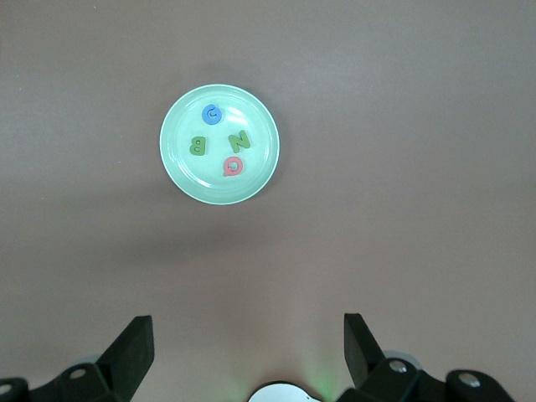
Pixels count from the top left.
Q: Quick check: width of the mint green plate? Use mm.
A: 197 mm
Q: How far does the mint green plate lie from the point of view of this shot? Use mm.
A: 555 mm
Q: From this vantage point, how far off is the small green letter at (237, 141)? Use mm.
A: 556 mm
